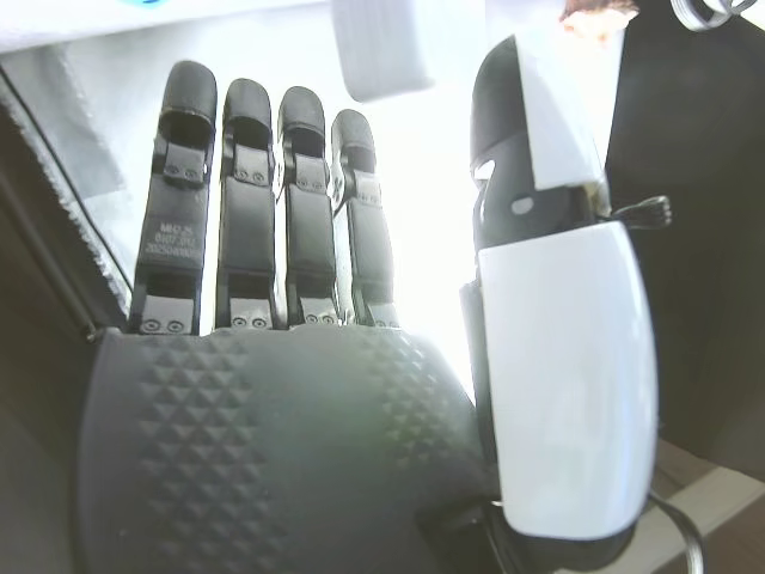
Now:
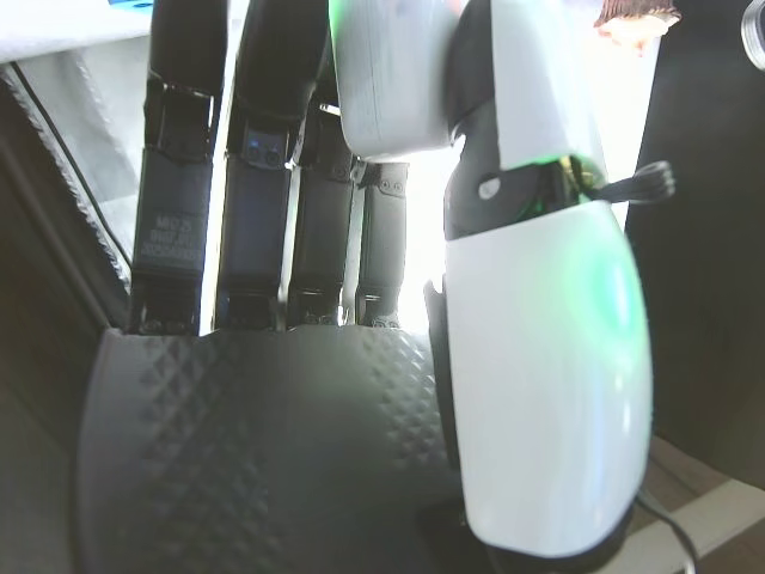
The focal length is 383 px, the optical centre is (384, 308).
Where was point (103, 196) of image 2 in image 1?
[86, 193]
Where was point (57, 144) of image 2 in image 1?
[40, 140]
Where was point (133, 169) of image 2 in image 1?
[116, 164]
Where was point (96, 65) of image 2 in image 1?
[78, 60]
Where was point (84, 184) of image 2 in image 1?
[67, 181]
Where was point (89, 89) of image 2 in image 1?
[71, 85]
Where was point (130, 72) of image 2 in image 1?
[114, 67]
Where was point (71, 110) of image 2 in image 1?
[53, 106]
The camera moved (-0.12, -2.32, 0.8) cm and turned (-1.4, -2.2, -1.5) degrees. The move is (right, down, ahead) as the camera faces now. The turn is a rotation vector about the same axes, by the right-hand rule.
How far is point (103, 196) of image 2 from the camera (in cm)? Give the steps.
Match in image 1: (86, 193)
Lens distortion: too large to triangulate
Estimated depth ≈ 38.9 cm
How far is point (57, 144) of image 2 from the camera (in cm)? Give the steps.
Match in image 1: (40, 140)
Lens distortion: too large to triangulate
Estimated depth ≈ 36.2 cm
